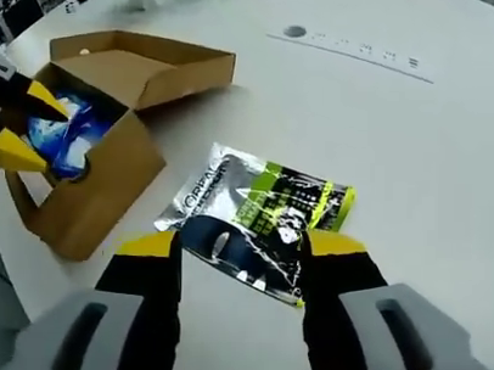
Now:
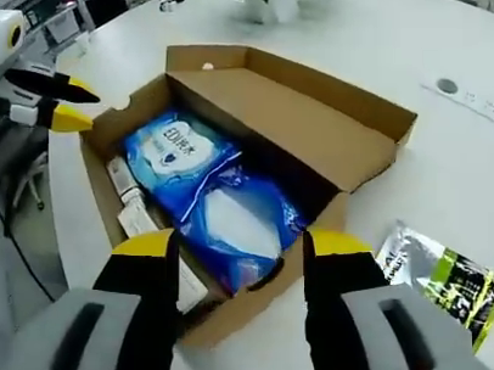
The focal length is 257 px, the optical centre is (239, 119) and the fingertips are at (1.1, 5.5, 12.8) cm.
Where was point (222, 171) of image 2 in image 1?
[82, 123]
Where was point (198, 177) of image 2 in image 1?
[67, 130]
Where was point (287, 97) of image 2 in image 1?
[138, 64]
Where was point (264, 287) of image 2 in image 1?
[84, 182]
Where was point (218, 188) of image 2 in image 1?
[78, 135]
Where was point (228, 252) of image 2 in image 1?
[73, 170]
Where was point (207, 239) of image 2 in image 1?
[61, 165]
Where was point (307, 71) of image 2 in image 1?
[156, 40]
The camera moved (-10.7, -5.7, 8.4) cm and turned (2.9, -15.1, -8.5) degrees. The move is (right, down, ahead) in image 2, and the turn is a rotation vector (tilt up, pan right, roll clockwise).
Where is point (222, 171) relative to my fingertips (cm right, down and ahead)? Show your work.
In image 1: (82, 123)
Lens distortion: too large to triangulate
Estimated depth ≈ 24.9 cm
Right of the camera = (x − centre x) × depth / focal length = (222 − 239) × 24.9 / 257 = -1.6 cm
Down from the camera = (y − centre y) × depth / focal length = (171 − 119) × 24.9 / 257 = 5.0 cm
From the fingertips = (right, down, depth) − fingertips = (-1.6, 5.0, 24.9) − (1.1, 5.5, 12.8) = (-2.7, -0.5, 12.1) cm
Is that point where the fingertips would close? no
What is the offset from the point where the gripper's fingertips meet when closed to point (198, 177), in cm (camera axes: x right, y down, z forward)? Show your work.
In image 1: (67, 130)
Lens distortion: too large to triangulate
Estimated depth ≈ 25.4 cm
Right of the camera = (x − centre x) × depth / focal length = (198 − 239) × 25.4 / 257 = -4.1 cm
Down from the camera = (y − centre y) × depth / focal length = (177 − 119) × 25.4 / 257 = 5.7 cm
From the fingertips = (right, down, depth) − fingertips = (-4.1, 5.7, 25.4) − (1.1, 5.5, 12.8) = (-5.2, 0.2, 12.6) cm
Is that point where the fingertips would close? no
